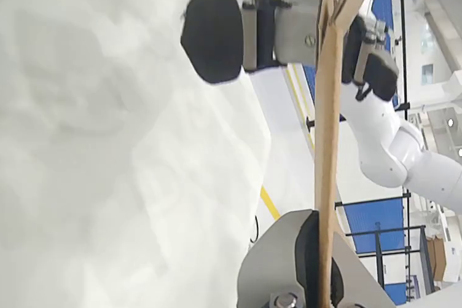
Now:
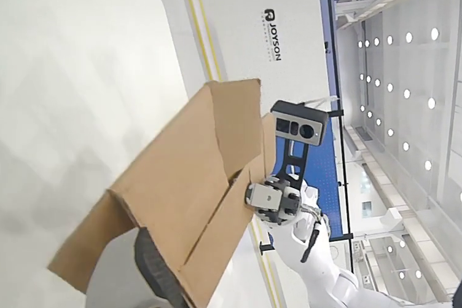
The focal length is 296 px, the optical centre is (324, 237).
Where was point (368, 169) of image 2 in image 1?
[432, 21]
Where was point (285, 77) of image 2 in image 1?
out of view
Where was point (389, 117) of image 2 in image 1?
out of view
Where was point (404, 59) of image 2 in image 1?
out of view
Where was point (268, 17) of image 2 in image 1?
out of view
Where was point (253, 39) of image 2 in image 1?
out of view
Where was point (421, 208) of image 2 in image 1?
out of view
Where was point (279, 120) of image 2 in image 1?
out of view
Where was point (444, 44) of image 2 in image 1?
out of view
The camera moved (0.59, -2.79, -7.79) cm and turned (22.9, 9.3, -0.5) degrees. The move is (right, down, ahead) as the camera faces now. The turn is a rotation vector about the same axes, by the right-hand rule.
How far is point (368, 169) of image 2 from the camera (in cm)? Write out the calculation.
Match in image 1: (432, 21)
Lens distortion: too large to triangulate
Estimated depth ≈ 689.5 cm
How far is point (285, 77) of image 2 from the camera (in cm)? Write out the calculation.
Match in image 1: out of view, so can't triangulate
Estimated depth ≈ 274.8 cm
